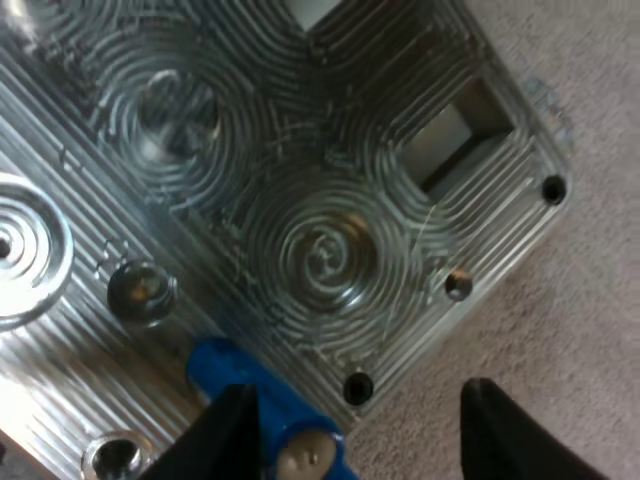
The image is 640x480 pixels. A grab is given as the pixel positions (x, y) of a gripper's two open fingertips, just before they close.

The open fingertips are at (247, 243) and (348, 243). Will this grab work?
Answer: No

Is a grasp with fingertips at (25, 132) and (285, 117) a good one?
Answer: Yes

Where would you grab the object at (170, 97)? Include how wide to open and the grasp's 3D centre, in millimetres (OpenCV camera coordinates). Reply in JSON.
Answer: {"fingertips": [[82, 116], [239, 131]], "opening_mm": 37, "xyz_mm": [-40, -31, 152]}

